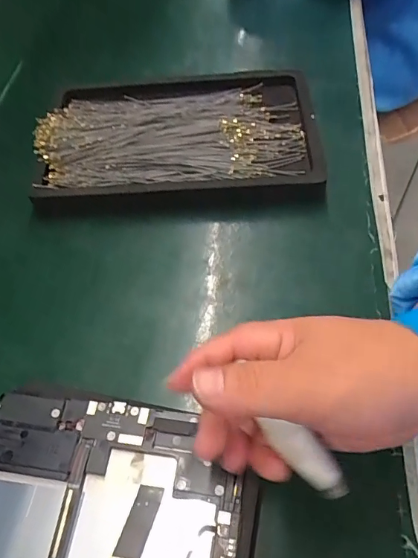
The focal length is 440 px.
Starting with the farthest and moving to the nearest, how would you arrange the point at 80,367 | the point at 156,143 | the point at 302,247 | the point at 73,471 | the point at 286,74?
the point at 286,74 → the point at 156,143 → the point at 302,247 → the point at 80,367 → the point at 73,471

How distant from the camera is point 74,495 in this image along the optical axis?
0.23m

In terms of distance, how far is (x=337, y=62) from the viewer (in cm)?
73.6

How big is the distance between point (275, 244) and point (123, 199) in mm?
132

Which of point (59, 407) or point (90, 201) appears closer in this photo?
point (59, 407)

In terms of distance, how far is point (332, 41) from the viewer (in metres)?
0.69

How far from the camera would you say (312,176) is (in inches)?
14.21

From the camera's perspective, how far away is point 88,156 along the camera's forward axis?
0.39m

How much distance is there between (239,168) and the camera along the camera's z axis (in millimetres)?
377

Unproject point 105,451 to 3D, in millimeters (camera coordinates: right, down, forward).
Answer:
(-58, 96, 244)

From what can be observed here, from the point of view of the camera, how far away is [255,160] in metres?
0.38

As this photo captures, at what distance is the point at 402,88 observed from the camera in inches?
33.79

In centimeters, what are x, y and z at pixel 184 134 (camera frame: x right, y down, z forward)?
(-2.3, -13.1, 39.9)

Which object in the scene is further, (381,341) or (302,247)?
(302,247)

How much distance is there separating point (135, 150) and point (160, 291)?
5.39 inches

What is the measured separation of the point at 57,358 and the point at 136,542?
0.429 feet

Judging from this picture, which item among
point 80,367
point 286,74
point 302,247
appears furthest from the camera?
point 286,74

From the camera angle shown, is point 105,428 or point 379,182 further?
point 379,182

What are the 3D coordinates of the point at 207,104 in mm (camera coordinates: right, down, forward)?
(-2, -166, 420)

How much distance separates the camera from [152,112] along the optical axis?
421 mm

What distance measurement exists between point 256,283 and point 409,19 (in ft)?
1.92

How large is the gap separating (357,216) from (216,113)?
16.2 cm

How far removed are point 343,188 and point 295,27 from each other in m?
0.42
